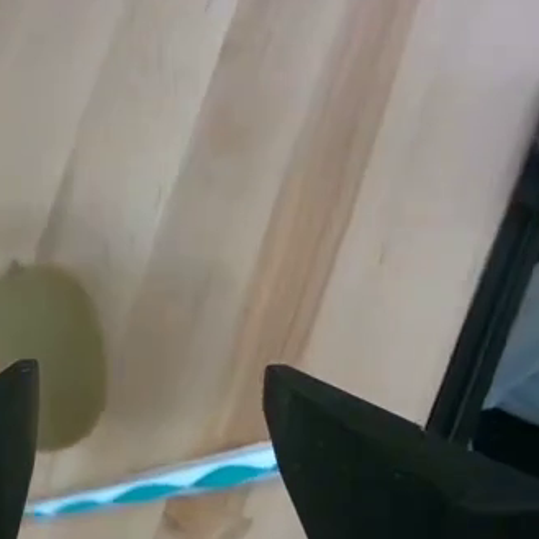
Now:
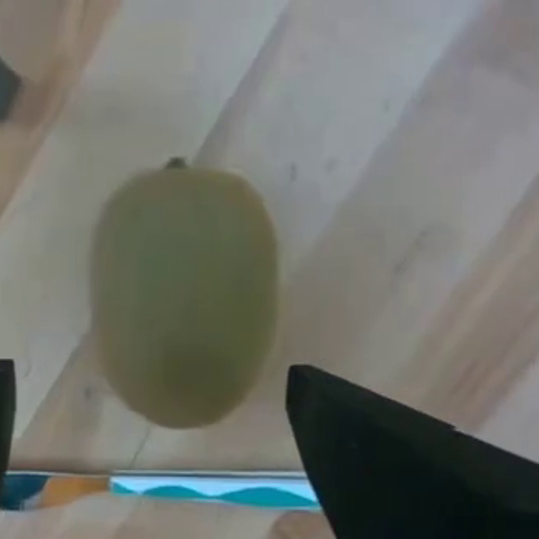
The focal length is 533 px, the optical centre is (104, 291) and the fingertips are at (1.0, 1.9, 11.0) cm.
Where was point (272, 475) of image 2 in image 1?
[151, 473]
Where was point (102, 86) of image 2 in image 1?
out of view
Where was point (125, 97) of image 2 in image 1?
out of view
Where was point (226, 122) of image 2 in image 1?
[54, 222]
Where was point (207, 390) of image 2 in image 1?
[67, 421]
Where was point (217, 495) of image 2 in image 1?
[110, 500]
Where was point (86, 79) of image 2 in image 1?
out of view
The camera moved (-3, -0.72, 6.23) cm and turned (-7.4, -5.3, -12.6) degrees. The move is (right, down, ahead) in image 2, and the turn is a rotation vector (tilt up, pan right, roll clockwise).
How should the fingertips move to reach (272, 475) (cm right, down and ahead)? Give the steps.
In image 1: (151, 473)
Lens distortion: small
With the camera's turn undone = (151, 473) rotated by (7.4, 5.3, 12.6) degrees = (166, 412)
Shift in x = 166 - 272 = -106 px
Pixels from centre = 166 - 104 = 62 px
Depth = (focal length * move right - pixels from centre * move ahead) / shift = (533 * (-3) - 62 * 6.23) / (-106) = (-1599 - 386.26) / (-106) = -1985.26 / (-106) = 18.7 cm
Right of the camera = (x - centre x) * depth / focal length = (272 - 104) * 18.7 / 533 = 5.9 cm
Down from the camera = (y - centre y) * depth / focal length = (475 - 291) * 18.7 / 533 = 6.5 cm
Offset = (right, down, depth) - fingertips = (5.9, 6.5, 18.7) - (1.0, 1.9, 11.0) = (4.9, 4.6, 7.7) cm
Between the fingers? no
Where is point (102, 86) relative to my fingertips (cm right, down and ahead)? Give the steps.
In image 1: out of view, so can't triangulate
Estimated depth: about 16.8 cm
Right of the camera = (x - centre x) * depth / focal length = (102 - 104) * 16.8 / 533 = -0.1 cm
Down from the camera = (y - centre y) * depth / focal length = (86 - 291) * 16.8 / 533 = -6.5 cm
Offset = (right, down, depth) - fingertips = (-0.1, -6.5, 16.8) - (1.0, 1.9, 11.0) = (-1.1, -8.4, 5.8) cm
Between the fingers? no
